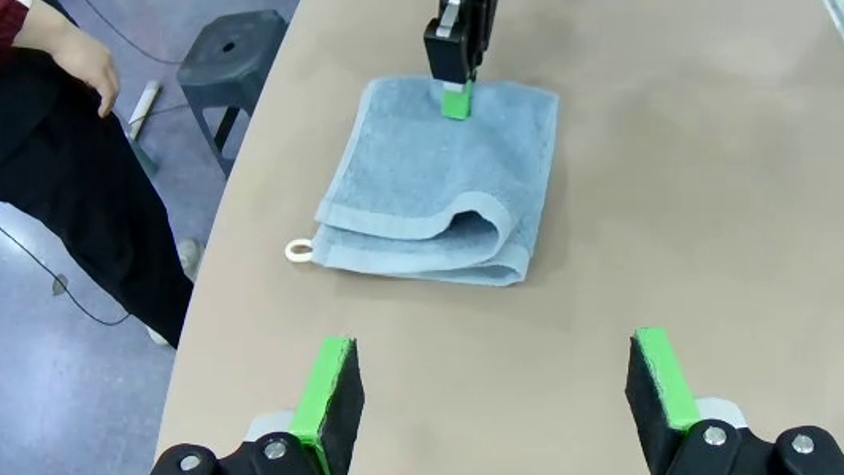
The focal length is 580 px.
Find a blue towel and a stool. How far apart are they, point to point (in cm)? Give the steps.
Blue towel: pixel (435, 196), depth ≈ 45.3 cm
Stool: pixel (222, 72), depth ≈ 128.1 cm
Offset across the image ≈ 68.7 cm
Depth offset = 128.1 - 45.3 = 82.8 cm
Total distance = sqrt(offset across the image^2 + depth offset^2) = sqrt(68.7^2 + 82.8^2) = 107.6 cm
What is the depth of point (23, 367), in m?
1.362
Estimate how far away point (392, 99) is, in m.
0.505
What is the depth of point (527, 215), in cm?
43.0
